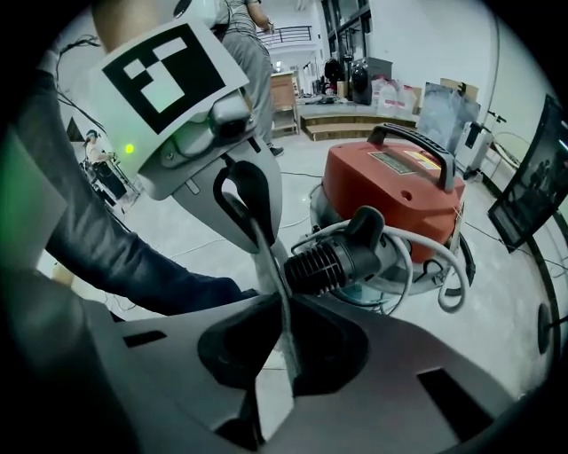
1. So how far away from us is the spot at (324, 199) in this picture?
20.1 centimeters
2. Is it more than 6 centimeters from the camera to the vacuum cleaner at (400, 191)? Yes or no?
Yes
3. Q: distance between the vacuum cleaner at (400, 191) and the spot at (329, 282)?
11.2 centimeters
